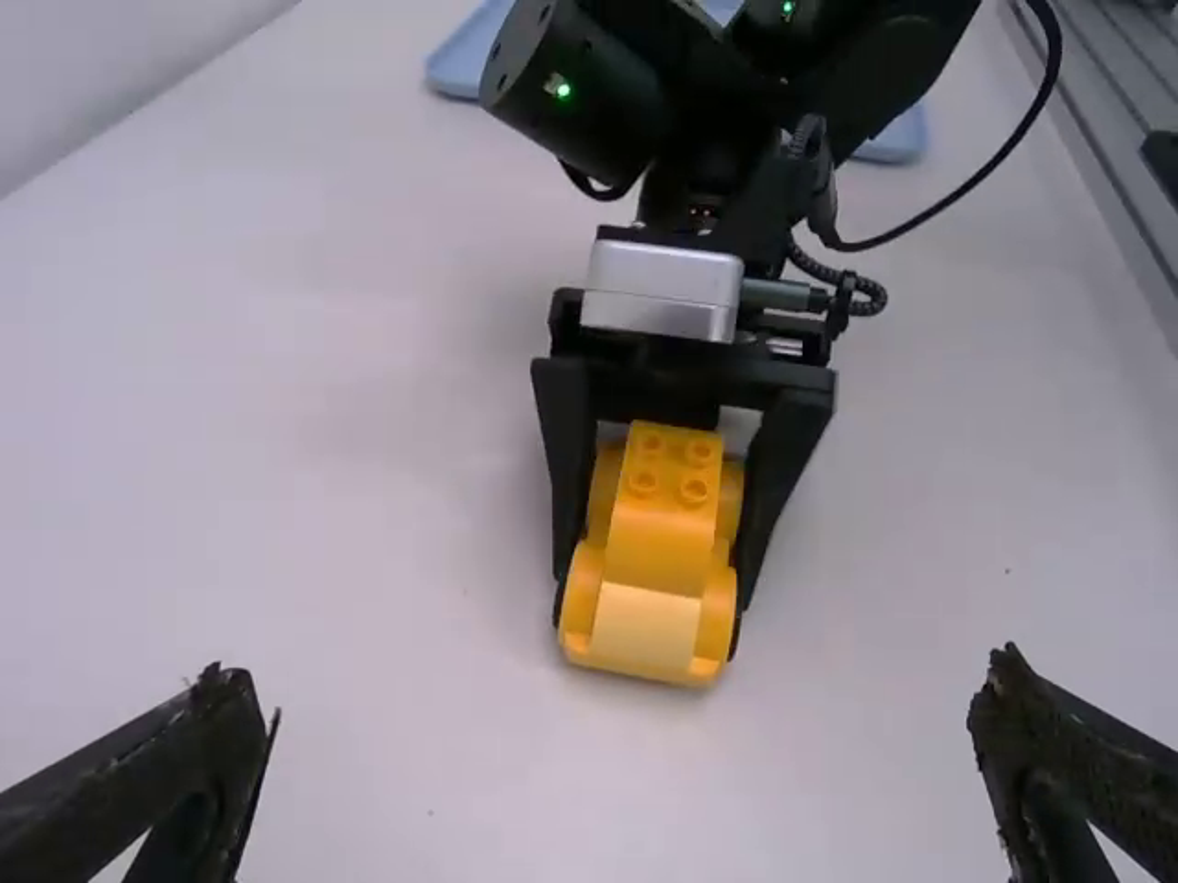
length the taxi at (648,552) please
Measure in cm.
Answer:
8.6 centimeters.
What's the minimum gripper opening that fits around the taxi at (648,552) (cm)?
Answer:
5.0 centimeters.
